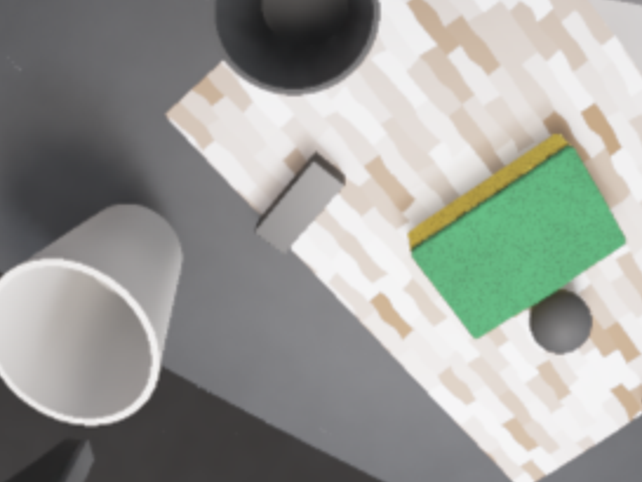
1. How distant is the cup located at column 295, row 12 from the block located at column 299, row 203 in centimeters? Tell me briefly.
That's roughly 10.3 cm.
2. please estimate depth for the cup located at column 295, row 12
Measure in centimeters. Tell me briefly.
Looks like 35.6 cm.
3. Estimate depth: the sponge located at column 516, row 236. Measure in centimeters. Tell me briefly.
I'd say 36.8 cm.
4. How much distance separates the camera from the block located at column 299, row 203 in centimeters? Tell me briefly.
Somewhere near 37.8 cm.
